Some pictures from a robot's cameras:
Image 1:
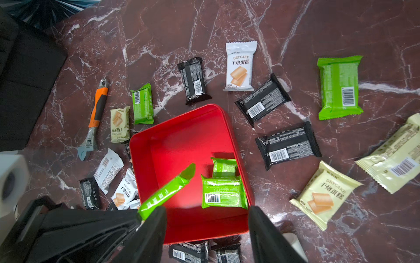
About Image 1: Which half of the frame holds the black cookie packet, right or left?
right
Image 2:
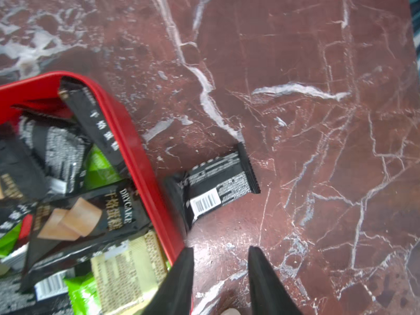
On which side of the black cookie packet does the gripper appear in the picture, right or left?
right
